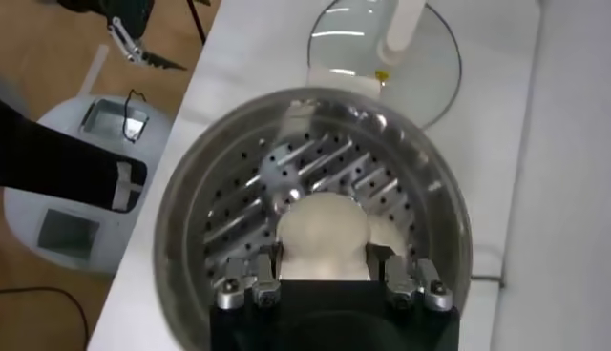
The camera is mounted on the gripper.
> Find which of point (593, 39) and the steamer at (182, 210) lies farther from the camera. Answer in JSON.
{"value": "point (593, 39)"}
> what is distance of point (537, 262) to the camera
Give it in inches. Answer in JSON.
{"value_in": 18.0}
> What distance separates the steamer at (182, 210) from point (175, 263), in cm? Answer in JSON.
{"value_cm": 5.1}
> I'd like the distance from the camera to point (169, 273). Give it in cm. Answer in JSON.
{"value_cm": 28.3}
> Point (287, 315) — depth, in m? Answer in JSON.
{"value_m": 0.140}
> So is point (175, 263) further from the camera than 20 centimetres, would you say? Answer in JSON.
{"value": true}
